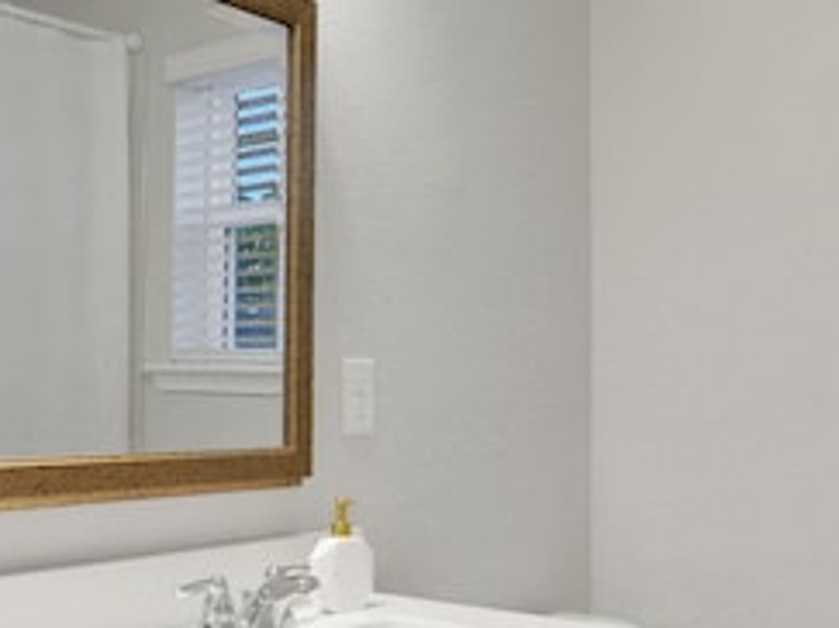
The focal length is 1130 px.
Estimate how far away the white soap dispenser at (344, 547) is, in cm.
160.9
